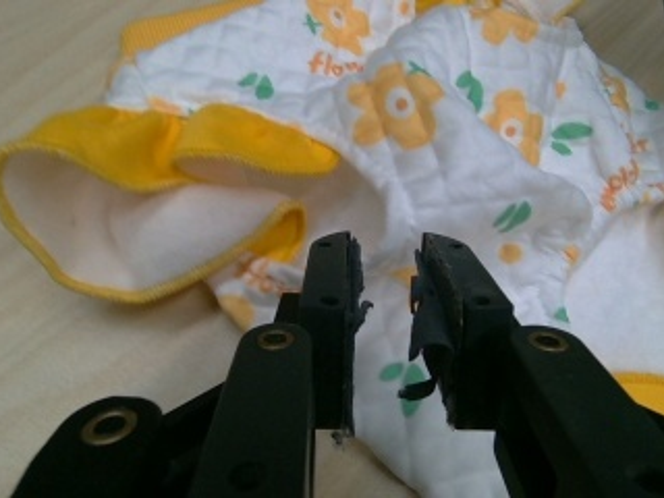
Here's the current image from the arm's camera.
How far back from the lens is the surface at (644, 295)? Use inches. Around 6.0 in.
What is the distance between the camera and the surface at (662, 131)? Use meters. Roughly 0.181 m from the viewpoint.
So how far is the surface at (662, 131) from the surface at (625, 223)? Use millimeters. I'd say 52 mm.
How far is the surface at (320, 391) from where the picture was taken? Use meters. Roughly 0.078 m.
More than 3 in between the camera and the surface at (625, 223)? Yes.
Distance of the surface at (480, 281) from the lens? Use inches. The surface at (480, 281) sits about 3.2 in away.
